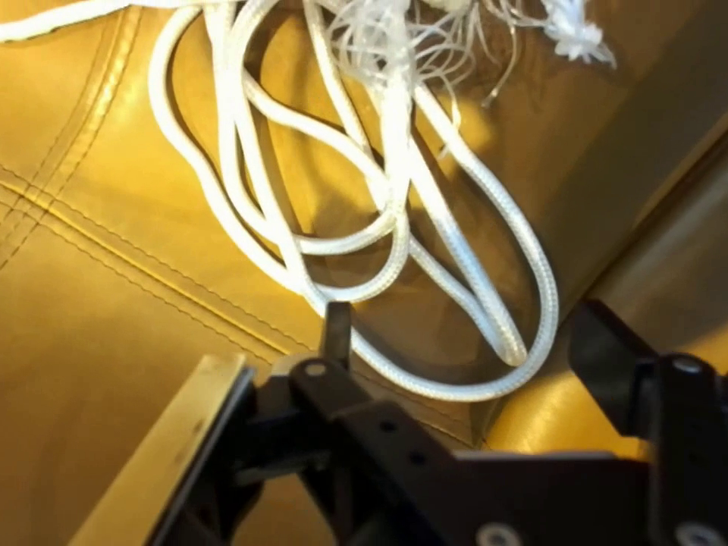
What's the distance from my viewpoint to the tan leather chair seat at pixel (35, 318)?
A. 14.1 inches B. 8.5 inches
B
How far back from the lens is the surface at (62, 163)?
A. 8.9 inches B. 5.7 inches
A
How far into the scene is the surface at (653, 309), counting from the camera?
A. 4.7 inches B. 8.5 inches C. 2.5 inches
B
What distance separates the surface at (463, 279) from the camera?
A. 17.3 inches B. 12.2 inches C. 24.7 inches D. 8.6 inches
D
Tell me the distance from the viewpoint to the surface at (76, 160).
A. 8.9 inches B. 16.1 inches
A
